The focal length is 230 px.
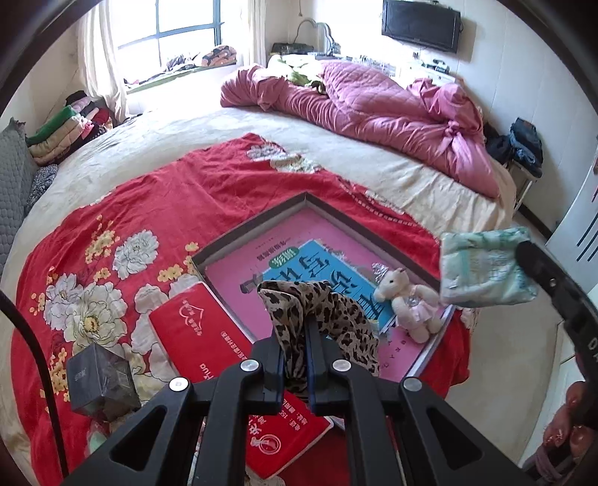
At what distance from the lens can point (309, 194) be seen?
387 mm

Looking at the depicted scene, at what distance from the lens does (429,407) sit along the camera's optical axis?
53 mm

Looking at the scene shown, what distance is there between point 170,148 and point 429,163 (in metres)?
0.831

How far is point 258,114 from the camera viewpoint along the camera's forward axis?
805 mm

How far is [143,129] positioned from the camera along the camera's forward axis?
2.814 ft

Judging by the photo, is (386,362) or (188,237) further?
(188,237)

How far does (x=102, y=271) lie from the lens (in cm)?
31.5

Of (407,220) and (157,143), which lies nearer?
(407,220)

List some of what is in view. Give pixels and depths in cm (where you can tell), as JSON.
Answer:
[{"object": "pink quilt", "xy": [373, 111], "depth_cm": 61.8}, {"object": "red floral blanket", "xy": [149, 202], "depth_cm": 43.6}, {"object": "dark box", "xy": [99, 381]}, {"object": "small white plush bear", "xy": [407, 299], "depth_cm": 26.1}, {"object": "leopard-print cloth", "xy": [318, 310], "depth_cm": 12.0}, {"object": "blue book", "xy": [318, 269], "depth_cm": 32.2}]

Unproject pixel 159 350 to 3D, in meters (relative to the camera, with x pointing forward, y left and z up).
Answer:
(0.235, 0.172, -0.111)

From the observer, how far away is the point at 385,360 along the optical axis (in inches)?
9.48

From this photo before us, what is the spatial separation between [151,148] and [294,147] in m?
0.545

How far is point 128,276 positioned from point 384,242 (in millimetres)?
416

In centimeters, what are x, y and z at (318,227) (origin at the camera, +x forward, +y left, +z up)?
(37.4, -3.5, 5.6)

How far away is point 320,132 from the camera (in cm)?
68.2

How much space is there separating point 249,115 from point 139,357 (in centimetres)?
92.5

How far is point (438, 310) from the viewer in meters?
0.276
